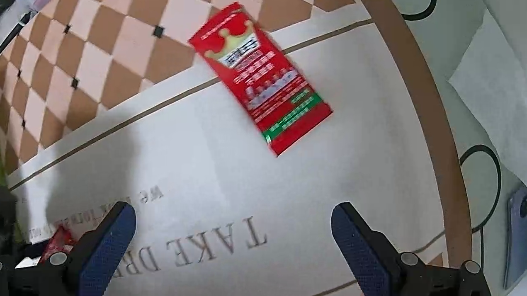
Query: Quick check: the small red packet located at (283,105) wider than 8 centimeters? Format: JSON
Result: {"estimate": false}
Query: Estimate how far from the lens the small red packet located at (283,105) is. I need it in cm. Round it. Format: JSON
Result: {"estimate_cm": 20}
